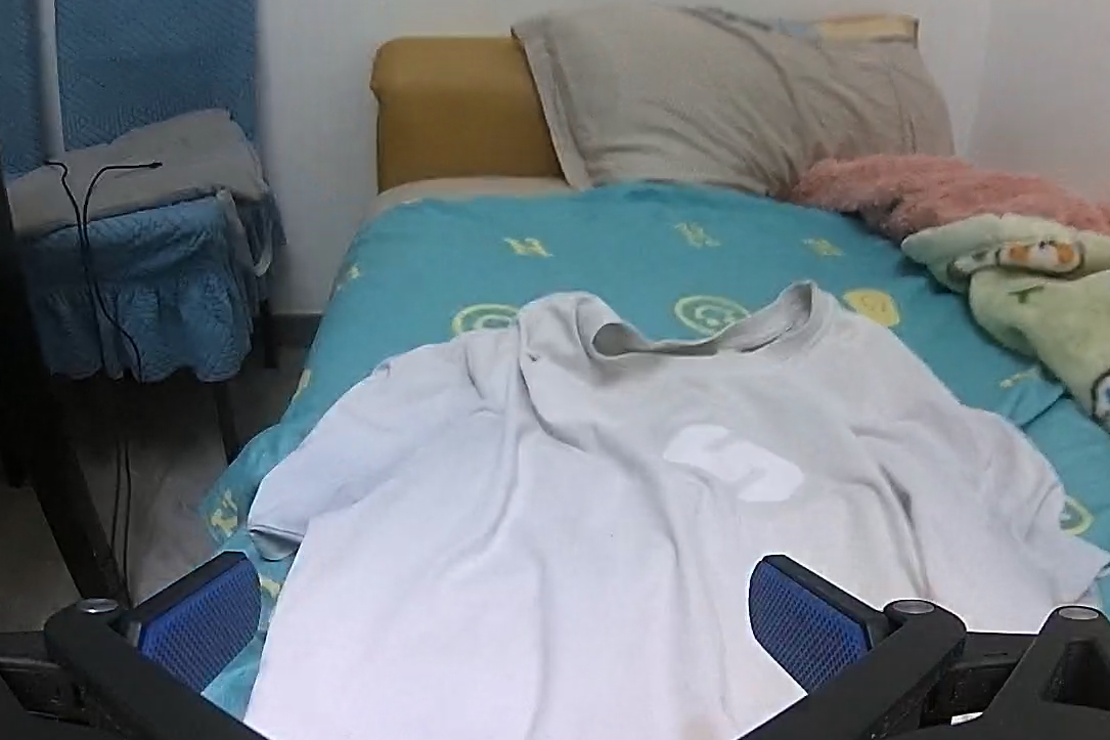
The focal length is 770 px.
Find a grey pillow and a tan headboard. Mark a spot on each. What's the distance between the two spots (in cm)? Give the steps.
Grey pillow: pixel (644, 91), depth ≈ 96.5 cm
Tan headboard: pixel (461, 110), depth ≈ 103.3 cm
Gap in the image plane ≈ 24.8 cm
Depth gap = 103.3 − 96.5 = 6.8 cm
Distance = √(gap in the image plane² + depth gap²) = √(24.8² + 6.8²) = 25.7 cm
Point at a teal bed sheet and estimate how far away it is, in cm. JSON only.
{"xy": [683, 262], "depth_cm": 78.5}
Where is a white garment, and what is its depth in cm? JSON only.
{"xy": [536, 516], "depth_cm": 42.4}
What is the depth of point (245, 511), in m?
0.503
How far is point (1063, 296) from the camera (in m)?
0.615
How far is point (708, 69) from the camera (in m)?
0.971
